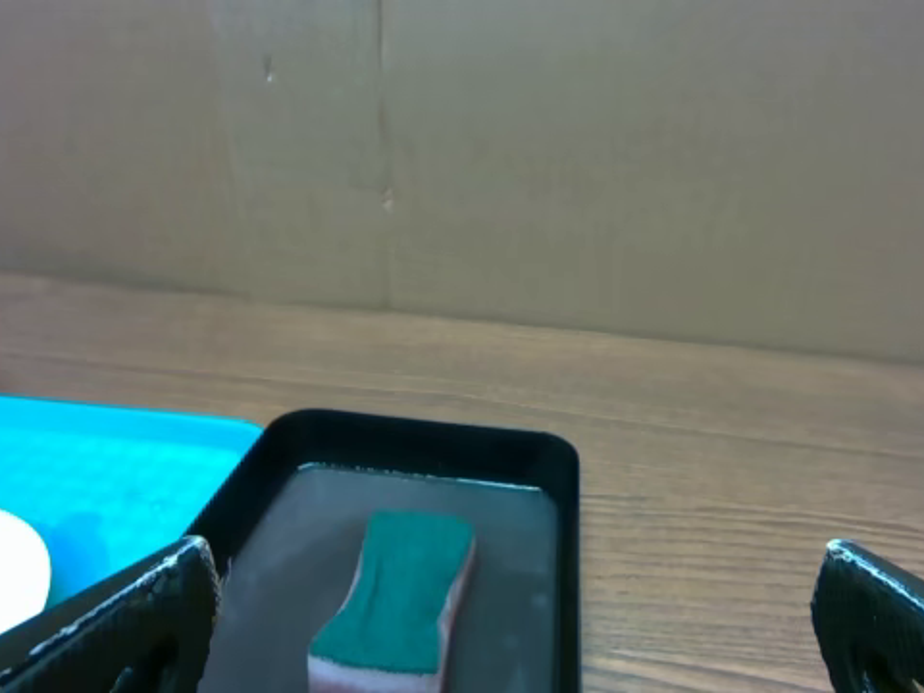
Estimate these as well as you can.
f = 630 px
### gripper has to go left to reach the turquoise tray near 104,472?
yep

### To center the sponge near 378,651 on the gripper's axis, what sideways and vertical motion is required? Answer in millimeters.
left 55 millimeters, down 146 millimeters

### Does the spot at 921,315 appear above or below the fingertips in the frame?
above

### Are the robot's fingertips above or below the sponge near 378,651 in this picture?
above

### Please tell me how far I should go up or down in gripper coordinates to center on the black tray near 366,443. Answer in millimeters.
down 149 millimeters

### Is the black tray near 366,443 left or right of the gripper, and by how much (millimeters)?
left 93 millimeters

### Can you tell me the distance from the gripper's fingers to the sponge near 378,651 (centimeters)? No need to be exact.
19 centimeters

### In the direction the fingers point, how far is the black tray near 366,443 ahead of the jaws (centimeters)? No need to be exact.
26 centimeters

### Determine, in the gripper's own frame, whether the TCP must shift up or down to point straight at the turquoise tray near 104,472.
down

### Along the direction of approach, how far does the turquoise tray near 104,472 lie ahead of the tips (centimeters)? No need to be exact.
24 centimeters

